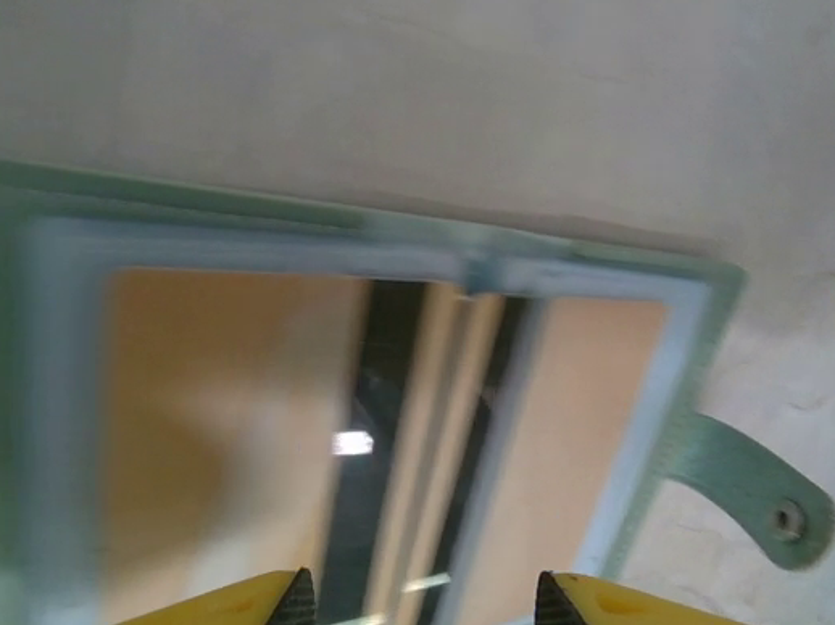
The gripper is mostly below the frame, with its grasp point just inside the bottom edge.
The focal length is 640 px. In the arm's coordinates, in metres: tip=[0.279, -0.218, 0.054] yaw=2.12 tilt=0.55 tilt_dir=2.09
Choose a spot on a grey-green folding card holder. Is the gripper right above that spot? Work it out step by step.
Grey-green folding card holder: at (8, 234)
Spot straight below the gripper: (343, 502)
Error right in the image ≈ -0.039 m
Error up in the image ≈ 0.053 m
Image right, in the arm's axes = (cos(yaw), sin(yaw)) = (cos(2.12), sin(2.12)) = (-0.522, 0.853)
Image up, in the arm's axes = (-sin(yaw), cos(yaw)) = (-0.853, -0.522)
Move = error right × image right + error up × image up = -0.039 × (-0.522, 0.853) + 0.053 × (-0.853, -0.522) = (-0.025, -0.061) m
Target = tip + move = (0.279, -0.218) + (-0.025, -0.061) = (0.254, -0.279) m
Length of the move = √((-0.025)² + (-0.061)²) = 0.066 m
Lined up (within 0.02 m)? 0.066 ≥ 0.02, so no
